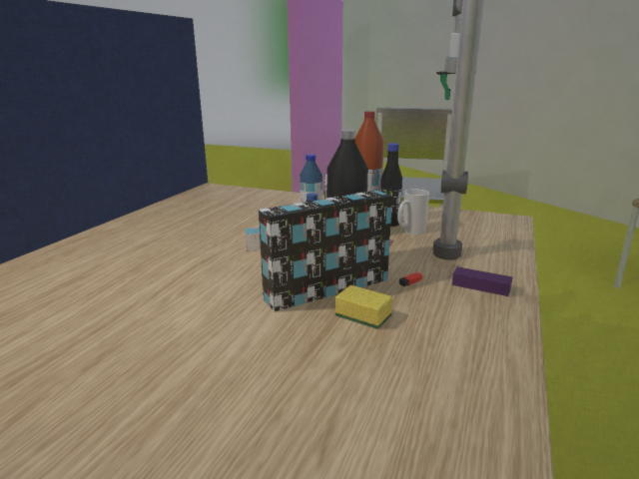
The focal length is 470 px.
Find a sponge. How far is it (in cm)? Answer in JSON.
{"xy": [363, 306], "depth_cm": 83.1}
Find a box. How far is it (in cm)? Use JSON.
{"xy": [323, 246], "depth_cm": 90.0}
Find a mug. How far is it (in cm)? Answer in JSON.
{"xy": [414, 212], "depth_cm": 125.6}
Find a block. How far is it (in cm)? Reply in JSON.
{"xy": [482, 280], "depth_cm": 95.6}
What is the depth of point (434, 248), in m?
1.13
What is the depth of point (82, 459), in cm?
56.2
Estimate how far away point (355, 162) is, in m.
0.96
